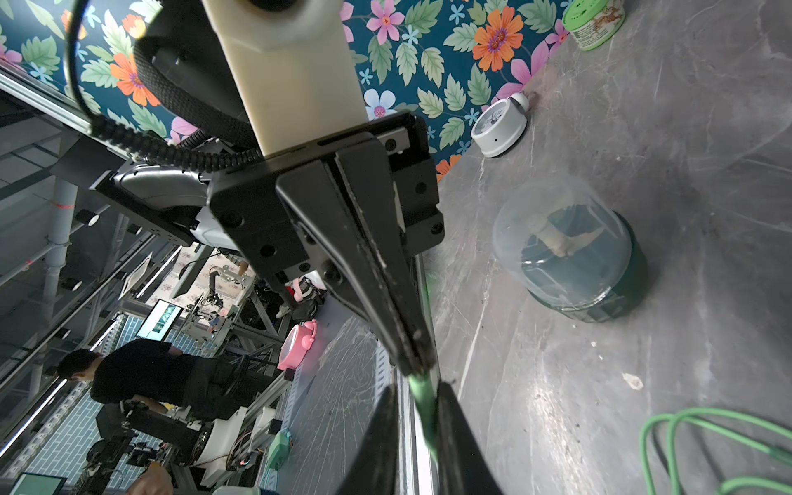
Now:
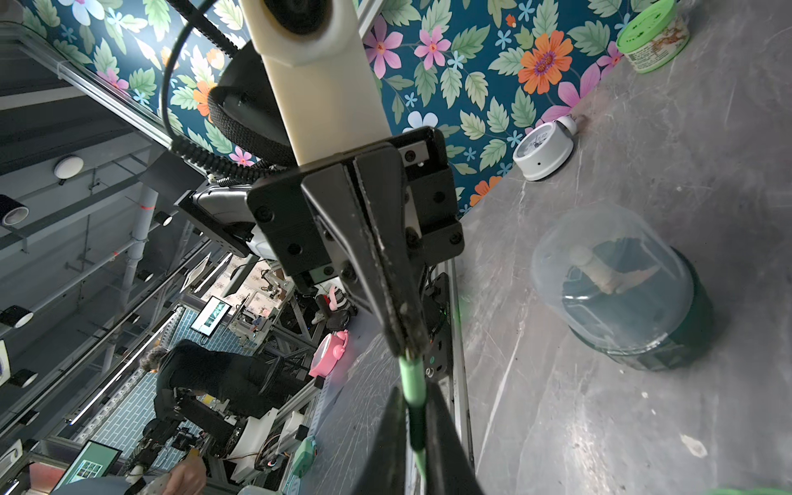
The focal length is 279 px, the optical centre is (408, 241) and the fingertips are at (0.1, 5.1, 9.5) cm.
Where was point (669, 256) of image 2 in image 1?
[611, 219]
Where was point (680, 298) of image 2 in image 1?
[621, 254]
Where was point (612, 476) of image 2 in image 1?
[568, 417]
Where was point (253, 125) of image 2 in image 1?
[199, 92]
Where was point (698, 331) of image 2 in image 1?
[635, 282]
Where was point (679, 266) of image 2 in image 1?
[620, 227]
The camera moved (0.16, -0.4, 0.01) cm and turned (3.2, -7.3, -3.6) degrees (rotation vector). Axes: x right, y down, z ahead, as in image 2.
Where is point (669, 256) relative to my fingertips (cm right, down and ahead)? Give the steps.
Match in image 1: (611, 219)
Lens distortion: small
Without the rotation = (611, 219) rotated by (-3.2, 7.3, 3.6) degrees = (671, 248)
Shift in y = 248 − 256 = -8 px, too small to triangulate
Estimated depth ≈ 17.9 cm
Right of the camera = (x − centre x) × depth ÷ focal length = (669 − 408) × 17.9 ÷ 279 = 16.7 cm
Down from the camera = (y − centre y) × depth ÷ focal length = (256 − 241) × 17.9 ÷ 279 = 1.0 cm
From the fingertips = (right, down, depth) − fingertips = (16.7, 1.0, 17.9) − (0.1, 5.1, 9.5) = (16.6, -4.1, 8.4) cm
Between the fingers? no
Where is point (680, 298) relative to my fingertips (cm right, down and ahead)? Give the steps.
Match in image 1: (621, 254)
Lens distortion: small, but non-square pixels can throw off triangulation
Estimated depth ≈ 17.2 cm
Right of the camera ≈ 16.9 cm
Down from the camera ≈ 3.3 cm
From the fingertips = (right, down, depth) − fingertips = (16.9, 3.3, 17.2) − (0.1, 5.1, 9.5) = (16.8, -1.8, 7.7) cm
Between the fingers? no
